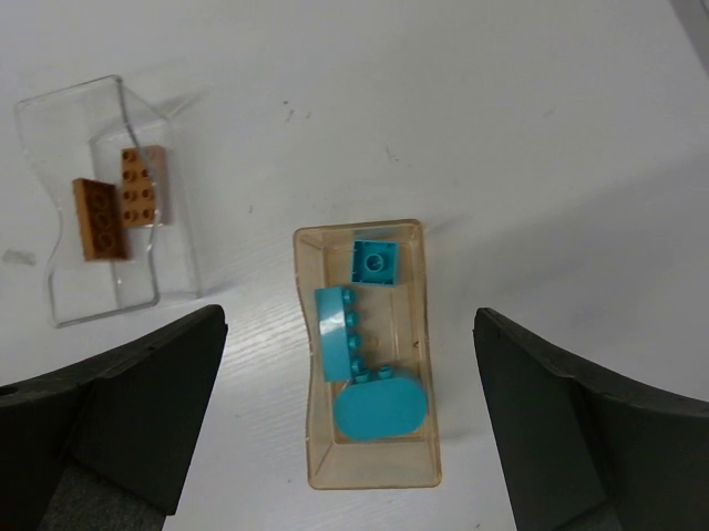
Quick one: depth of the spot at pixel column 279, row 475? 12.9 in
From the camera, how far is the spot at pixel column 163, row 490? 4.2 in
Guess how far the spot at pixel column 650, row 395 is from the lens. 3.0 in
